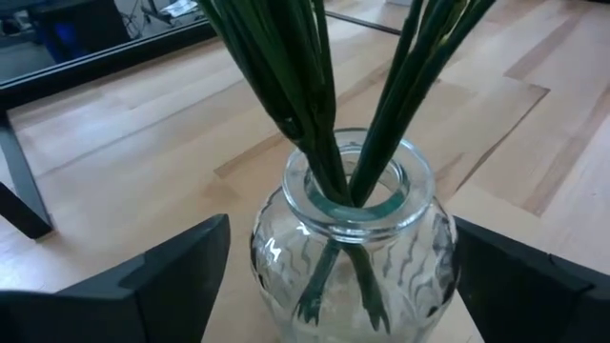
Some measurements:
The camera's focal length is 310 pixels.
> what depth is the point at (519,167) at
I'd say 0.204 m.
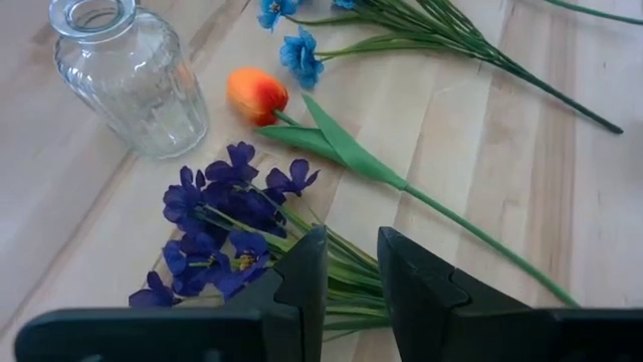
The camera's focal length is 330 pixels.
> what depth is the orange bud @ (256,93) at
I'd say 0.217 m.
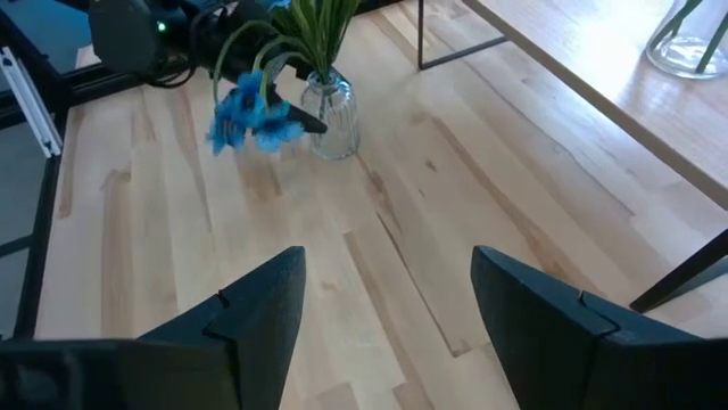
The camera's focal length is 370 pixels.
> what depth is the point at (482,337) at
I'd say 0.316 m.
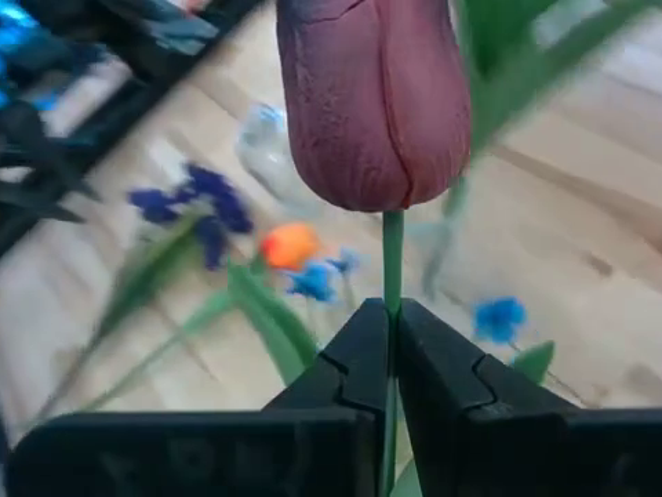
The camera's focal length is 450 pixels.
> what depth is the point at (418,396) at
I'd say 0.080 m.
